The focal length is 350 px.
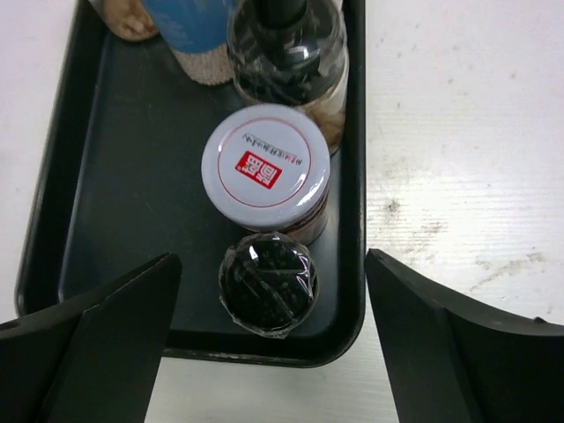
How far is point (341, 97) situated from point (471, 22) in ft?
0.531

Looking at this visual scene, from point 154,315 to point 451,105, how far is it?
0.818ft

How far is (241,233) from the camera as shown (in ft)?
0.837

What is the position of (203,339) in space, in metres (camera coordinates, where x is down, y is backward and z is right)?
(0.085, -0.235, -0.055)

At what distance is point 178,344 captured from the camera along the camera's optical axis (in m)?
0.229

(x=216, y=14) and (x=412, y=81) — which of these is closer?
(x=216, y=14)

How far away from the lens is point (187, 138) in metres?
0.278

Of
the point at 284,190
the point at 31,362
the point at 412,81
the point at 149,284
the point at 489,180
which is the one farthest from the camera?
the point at 412,81

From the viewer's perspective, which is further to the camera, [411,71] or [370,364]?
[411,71]

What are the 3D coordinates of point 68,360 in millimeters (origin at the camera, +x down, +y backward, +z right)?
(31, -72, -45)

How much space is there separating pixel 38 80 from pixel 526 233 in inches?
16.32

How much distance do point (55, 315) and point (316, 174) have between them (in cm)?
11.3

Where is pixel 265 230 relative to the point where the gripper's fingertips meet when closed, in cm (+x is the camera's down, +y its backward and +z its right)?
(-1.2, -1.6, -0.4)

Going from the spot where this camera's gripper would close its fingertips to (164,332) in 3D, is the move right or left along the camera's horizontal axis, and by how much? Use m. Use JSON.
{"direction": "left", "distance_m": 0.040}

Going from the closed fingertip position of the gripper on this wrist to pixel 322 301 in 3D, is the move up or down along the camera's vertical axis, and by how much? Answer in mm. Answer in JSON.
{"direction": "down", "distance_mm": 40}

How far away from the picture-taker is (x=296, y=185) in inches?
6.24

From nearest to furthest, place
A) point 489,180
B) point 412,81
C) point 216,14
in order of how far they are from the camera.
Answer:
point 216,14
point 489,180
point 412,81

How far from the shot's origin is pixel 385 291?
4.87 inches

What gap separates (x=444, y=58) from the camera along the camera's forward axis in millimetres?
267

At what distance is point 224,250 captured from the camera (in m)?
0.254

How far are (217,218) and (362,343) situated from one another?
0.135 m

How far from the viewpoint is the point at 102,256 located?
264 millimetres

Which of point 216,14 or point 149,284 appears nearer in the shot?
point 149,284

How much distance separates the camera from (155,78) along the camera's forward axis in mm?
293

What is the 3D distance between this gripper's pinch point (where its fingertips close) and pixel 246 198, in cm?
3.1

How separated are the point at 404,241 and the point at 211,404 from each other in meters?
0.171

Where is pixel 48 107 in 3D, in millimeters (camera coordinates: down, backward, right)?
(-94, -300, -206)
